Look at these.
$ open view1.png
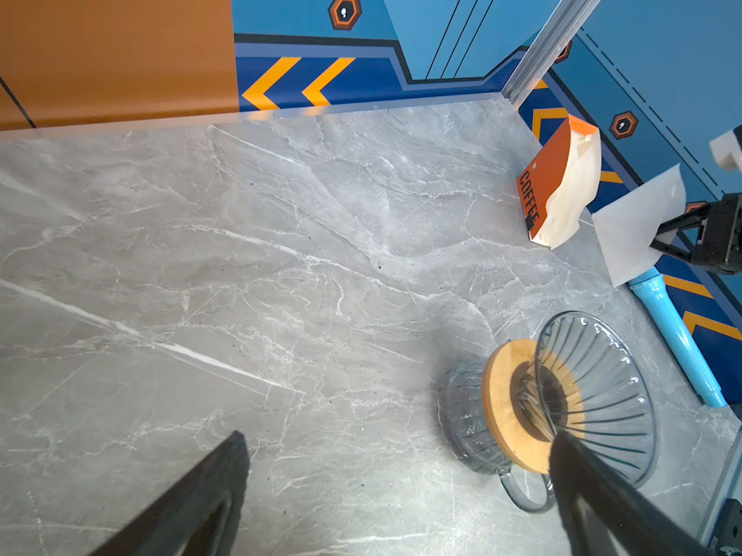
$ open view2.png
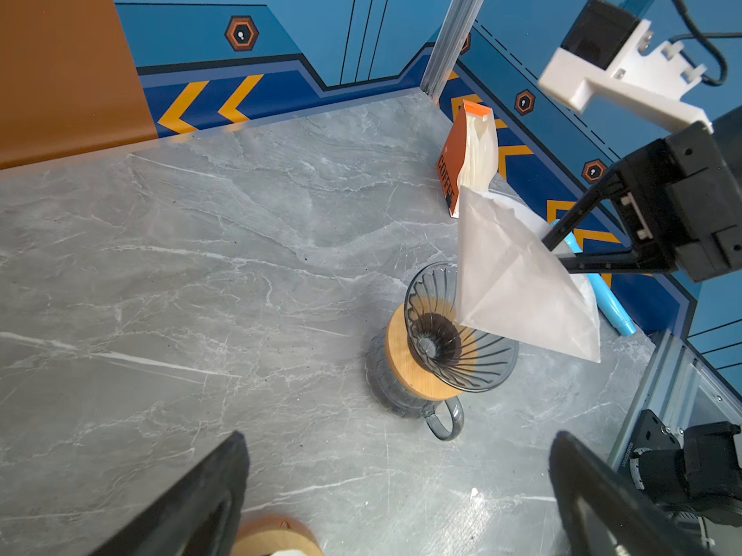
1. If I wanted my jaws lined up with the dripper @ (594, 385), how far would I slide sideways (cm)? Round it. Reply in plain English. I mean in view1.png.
About 16cm right.
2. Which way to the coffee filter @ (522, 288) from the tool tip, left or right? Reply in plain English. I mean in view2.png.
Hmm, right.
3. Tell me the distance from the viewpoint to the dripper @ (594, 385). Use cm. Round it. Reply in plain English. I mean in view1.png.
Looks like 26cm.
